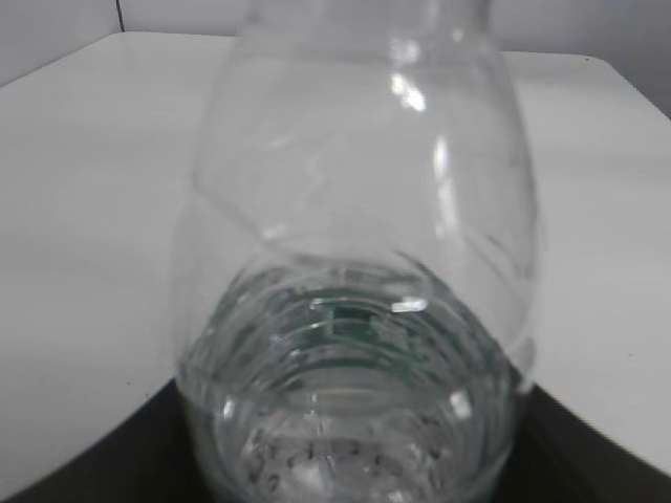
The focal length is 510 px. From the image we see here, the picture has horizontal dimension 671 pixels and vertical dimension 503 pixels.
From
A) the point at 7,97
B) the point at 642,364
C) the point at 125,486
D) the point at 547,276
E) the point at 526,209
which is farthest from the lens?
the point at 7,97

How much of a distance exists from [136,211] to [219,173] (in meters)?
0.065

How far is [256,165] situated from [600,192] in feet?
0.770

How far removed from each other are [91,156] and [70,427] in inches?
9.18

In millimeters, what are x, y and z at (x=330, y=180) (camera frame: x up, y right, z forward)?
(37, -3, 350)

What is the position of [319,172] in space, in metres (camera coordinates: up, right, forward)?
(0.043, -0.011, 0.358)

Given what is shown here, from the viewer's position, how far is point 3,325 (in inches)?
9.14

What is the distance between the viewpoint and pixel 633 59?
63.3 centimetres

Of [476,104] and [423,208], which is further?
[476,104]

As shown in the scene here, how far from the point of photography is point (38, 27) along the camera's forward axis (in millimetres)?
519

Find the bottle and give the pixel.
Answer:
[358, 272]

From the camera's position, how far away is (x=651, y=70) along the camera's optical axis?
0.637 meters

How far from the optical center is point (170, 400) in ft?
0.309

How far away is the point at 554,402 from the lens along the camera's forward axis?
0.090 m

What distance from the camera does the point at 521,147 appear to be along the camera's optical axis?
40.4 cm

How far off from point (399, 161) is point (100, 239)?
20.6cm

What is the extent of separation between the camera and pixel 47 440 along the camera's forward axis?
7.31 inches

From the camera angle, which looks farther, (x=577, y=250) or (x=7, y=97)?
(x=7, y=97)
